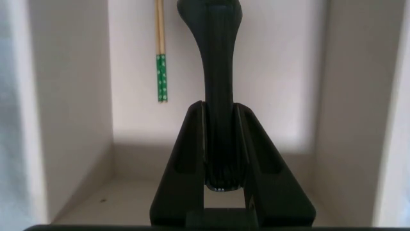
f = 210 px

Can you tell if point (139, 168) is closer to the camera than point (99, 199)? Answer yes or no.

No

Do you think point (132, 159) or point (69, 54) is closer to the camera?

Point (69, 54)

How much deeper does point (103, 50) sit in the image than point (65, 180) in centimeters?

6.9 cm

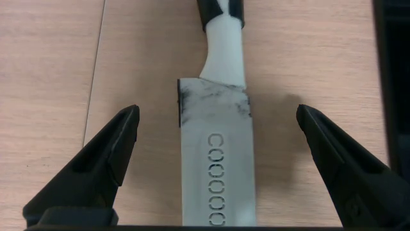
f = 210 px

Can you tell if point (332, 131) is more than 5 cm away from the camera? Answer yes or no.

Yes

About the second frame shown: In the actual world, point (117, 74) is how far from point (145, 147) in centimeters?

6.3 cm

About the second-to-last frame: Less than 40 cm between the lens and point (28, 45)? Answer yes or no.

Yes

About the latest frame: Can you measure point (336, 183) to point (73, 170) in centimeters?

10.4 cm

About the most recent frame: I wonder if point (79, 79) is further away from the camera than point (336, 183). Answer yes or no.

Yes

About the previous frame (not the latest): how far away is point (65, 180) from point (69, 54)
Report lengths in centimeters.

15.2 cm

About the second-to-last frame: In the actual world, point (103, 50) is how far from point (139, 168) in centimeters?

19.9 cm

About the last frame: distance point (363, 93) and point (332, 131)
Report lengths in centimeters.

9.2 cm

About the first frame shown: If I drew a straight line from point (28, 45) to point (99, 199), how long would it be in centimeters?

20.7 cm

